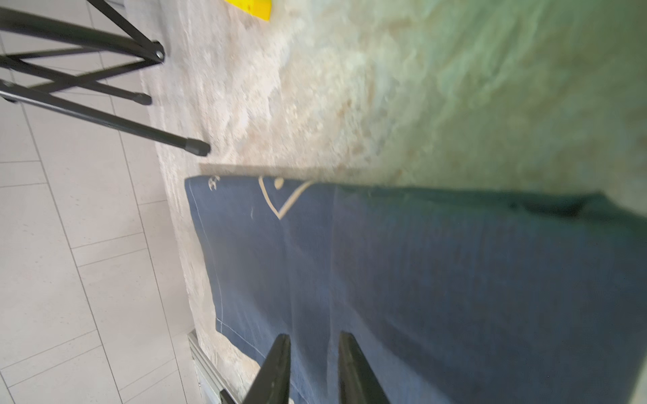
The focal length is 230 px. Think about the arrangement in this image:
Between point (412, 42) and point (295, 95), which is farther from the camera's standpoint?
point (295, 95)

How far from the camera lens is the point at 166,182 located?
18.89 inches

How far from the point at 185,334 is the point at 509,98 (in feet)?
2.561

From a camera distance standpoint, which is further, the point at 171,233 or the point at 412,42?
the point at 171,233

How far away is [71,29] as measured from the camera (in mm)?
248

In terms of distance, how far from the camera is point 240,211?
0.235 m

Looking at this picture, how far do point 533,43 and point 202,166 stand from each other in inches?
13.49

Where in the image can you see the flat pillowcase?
(438, 279)

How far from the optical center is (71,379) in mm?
482

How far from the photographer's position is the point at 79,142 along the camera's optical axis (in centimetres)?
46.1

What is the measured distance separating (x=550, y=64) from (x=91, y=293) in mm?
736

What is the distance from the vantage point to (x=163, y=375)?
0.602 m

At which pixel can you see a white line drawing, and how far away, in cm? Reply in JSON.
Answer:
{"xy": [281, 214], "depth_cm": 19.0}

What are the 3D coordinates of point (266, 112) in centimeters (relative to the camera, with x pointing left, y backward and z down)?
(4.3, -20.1, -8.1)

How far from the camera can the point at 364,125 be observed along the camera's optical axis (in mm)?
139

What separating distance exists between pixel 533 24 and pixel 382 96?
61 mm

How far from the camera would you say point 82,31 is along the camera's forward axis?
0.254m

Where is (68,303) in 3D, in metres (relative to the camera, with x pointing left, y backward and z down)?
(0.513, -0.469, 0.179)

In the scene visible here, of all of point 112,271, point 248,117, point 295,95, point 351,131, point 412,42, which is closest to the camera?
point 412,42
